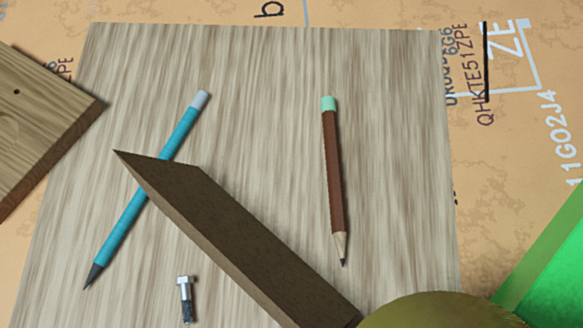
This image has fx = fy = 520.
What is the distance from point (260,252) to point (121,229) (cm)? 9.6 cm.
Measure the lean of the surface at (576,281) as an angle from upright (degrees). 90 deg.
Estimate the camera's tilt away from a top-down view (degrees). 25 deg.
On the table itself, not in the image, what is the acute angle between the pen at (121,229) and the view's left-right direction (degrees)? 65 deg.
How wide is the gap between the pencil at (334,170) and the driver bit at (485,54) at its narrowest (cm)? 9.9 cm.
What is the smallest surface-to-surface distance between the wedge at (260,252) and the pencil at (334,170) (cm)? 1.2 cm.
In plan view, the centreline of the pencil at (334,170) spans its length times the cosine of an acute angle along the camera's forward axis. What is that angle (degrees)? 1 deg.
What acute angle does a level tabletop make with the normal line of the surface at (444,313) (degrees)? 26 deg.
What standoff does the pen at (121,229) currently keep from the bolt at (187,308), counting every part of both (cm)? 4.1 cm.
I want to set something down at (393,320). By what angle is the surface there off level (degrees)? 64 deg.
